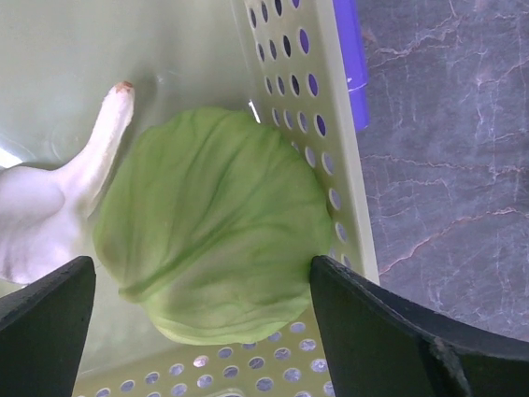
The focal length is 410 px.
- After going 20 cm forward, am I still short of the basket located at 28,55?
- nope
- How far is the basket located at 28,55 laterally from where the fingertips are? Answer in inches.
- That's 3.2 in left.
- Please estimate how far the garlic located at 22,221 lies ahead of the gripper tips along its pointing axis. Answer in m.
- Estimated 0.032 m.
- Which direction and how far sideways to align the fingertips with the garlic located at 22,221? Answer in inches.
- Looks like 3.2 in left.
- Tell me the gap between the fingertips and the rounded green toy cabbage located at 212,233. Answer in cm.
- About 1.6 cm straight-line.
